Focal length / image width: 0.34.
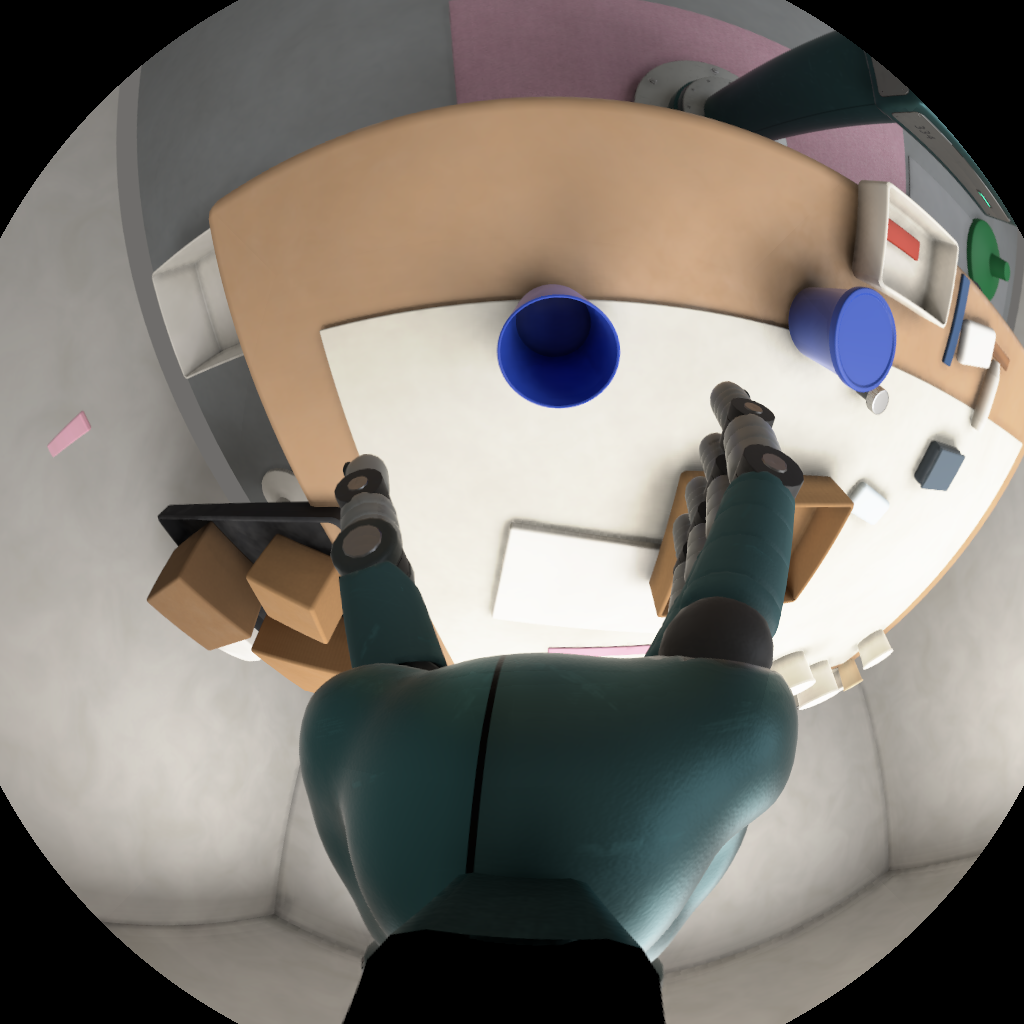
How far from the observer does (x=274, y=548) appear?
0.559m

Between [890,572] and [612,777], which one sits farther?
[890,572]

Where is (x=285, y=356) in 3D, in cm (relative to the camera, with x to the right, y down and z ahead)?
(-27.3, -18.7, 33.1)

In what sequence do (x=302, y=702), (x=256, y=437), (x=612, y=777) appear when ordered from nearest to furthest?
(x=612, y=777) < (x=256, y=437) < (x=302, y=702)

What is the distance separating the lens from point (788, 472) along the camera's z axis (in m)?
0.065

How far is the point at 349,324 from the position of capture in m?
0.303

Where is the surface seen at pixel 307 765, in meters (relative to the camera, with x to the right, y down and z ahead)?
(-0.032, 0.040, 0.038)

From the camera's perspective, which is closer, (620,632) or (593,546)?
(593,546)

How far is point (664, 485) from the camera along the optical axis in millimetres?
423

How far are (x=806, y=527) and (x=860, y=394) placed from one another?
9.52 inches

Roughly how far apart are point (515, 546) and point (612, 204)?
1.434 feet

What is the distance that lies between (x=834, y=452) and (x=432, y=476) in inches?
22.72

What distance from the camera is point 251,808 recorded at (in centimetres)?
121.0

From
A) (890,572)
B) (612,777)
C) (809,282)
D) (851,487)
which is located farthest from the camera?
(890,572)

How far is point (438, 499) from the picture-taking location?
0.467m

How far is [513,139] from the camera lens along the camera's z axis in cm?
17.8

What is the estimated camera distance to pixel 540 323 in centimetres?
29.3

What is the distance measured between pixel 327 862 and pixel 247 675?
1481 mm

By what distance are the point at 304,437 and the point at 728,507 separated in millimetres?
491

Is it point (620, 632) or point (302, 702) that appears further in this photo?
point (302, 702)

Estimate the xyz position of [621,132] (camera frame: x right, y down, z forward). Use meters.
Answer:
(0.095, -0.329, 0.162)

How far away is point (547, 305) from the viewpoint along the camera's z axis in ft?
0.918

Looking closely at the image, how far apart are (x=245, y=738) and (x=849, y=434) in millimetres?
2846
